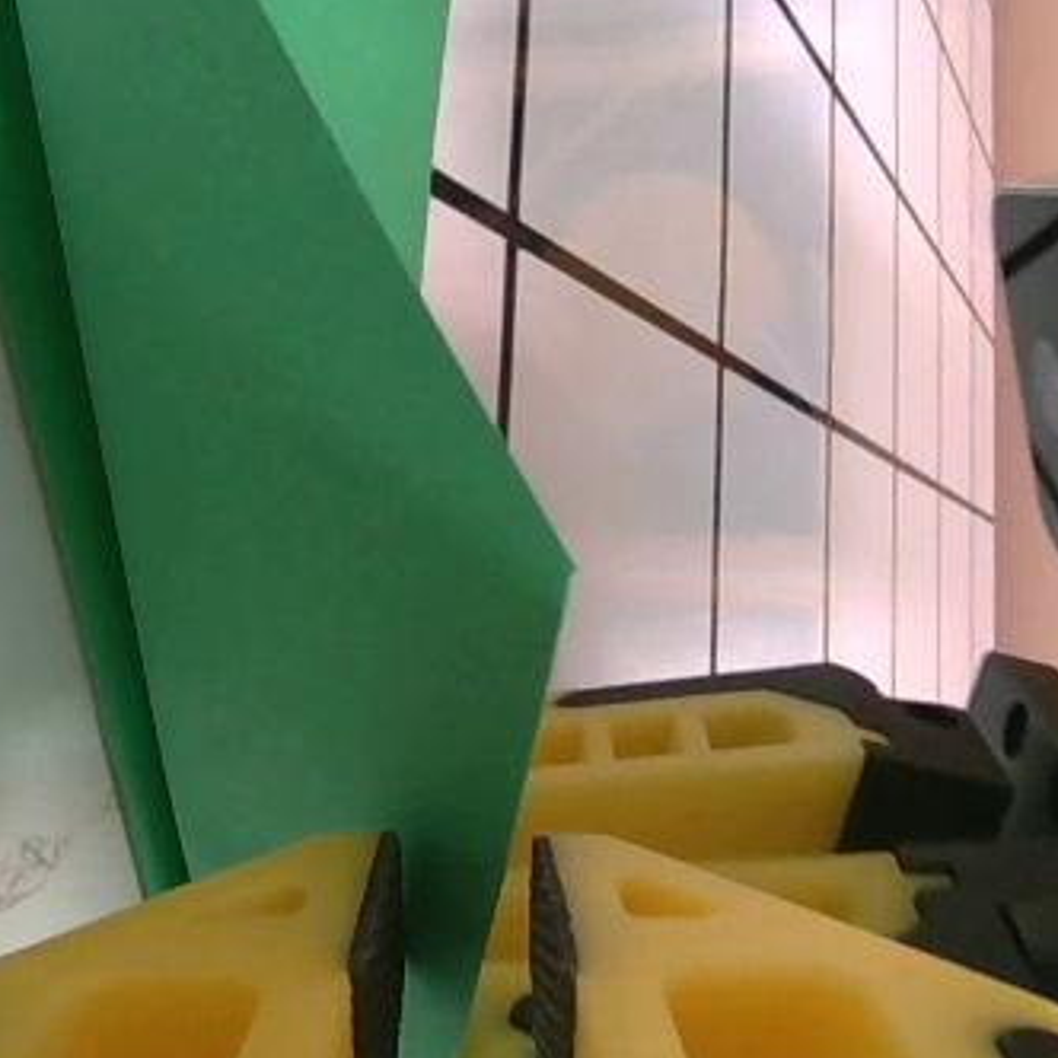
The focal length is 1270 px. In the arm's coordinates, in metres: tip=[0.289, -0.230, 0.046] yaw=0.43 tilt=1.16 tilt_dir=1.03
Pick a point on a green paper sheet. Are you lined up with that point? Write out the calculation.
Green paper sheet: at (396, 616)
Going straight down, the gripper lands at: (87, 832)
Error right in the image ≈ -0.012 m, ignoring height (the point only appears right of the landing spot because of the viewpoint)
Error up in the image ≈ 0.021 m
Image right, in the arm's axes = (cos(yaw), sin(yaw)) = (cos(0.43), sin(0.43)) = (0.909, 0.417)
Image up, in the arm's axes = (-sin(yaw), cos(yaw)) = (-0.417, 0.909)
Move = error right × image right + error up × image up = -0.012 × (0.909, 0.417) + 0.021 × (-0.417, 0.909) = (-0.020, 0.014) m
Goal = tip + move = (0.289, -0.230) + (-0.020, 0.014) = (0.269, -0.216) m
Length of the move = √((-0.020)² + 0.014²) = 0.024 m
Lined up (within 0.02 m)? 0.024 ≥ 0.02, so no
